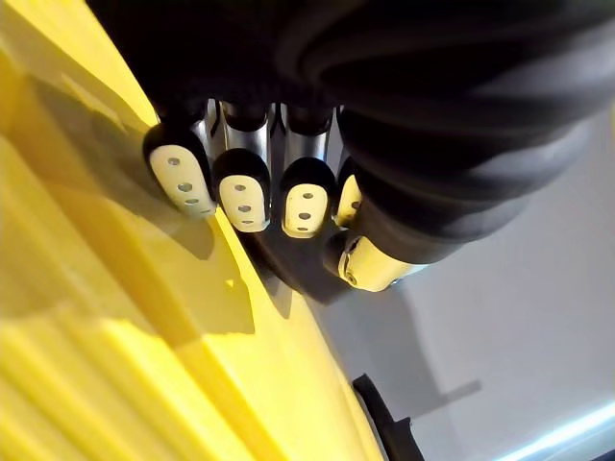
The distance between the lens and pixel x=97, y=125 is 9.3 centimeters.
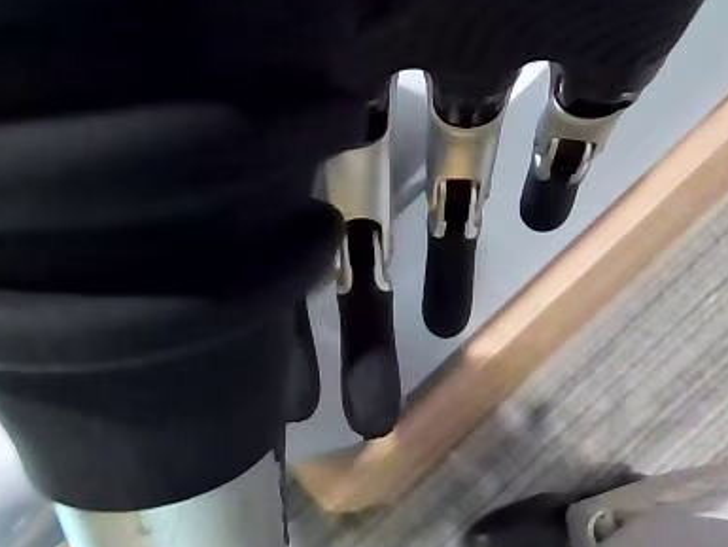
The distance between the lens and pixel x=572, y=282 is 42.0 centimeters.
